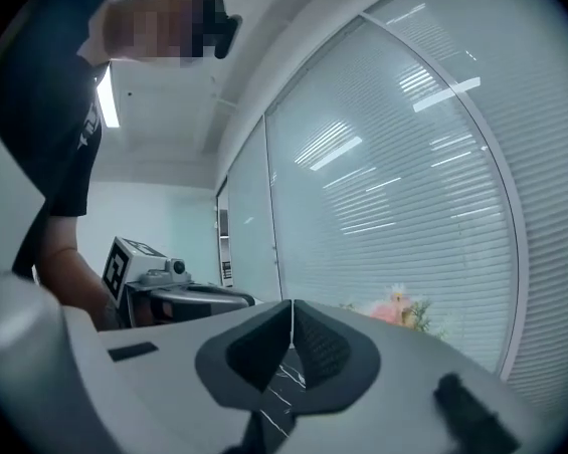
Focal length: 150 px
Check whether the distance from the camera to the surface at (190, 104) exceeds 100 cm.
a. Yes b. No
a
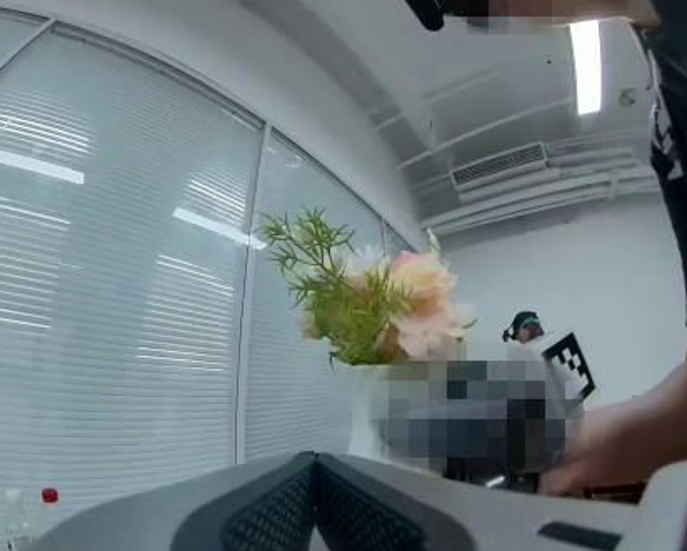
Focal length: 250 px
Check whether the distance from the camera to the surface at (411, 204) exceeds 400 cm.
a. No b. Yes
a
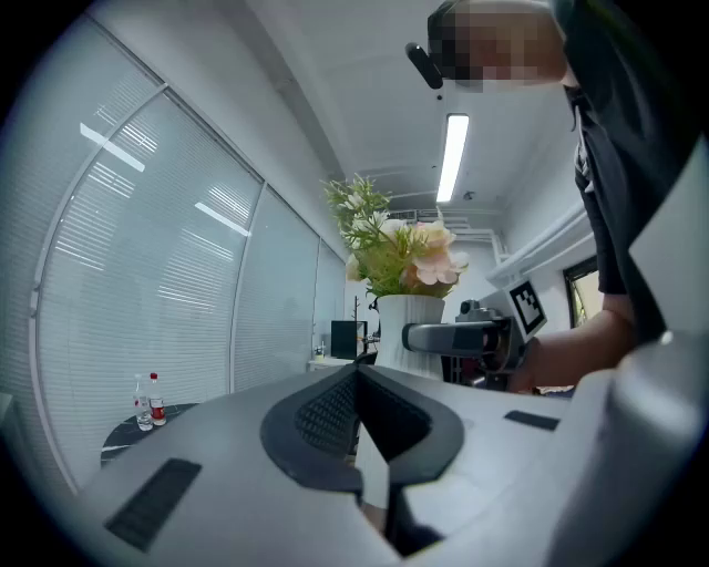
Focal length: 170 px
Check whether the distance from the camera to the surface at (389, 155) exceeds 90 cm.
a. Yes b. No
a
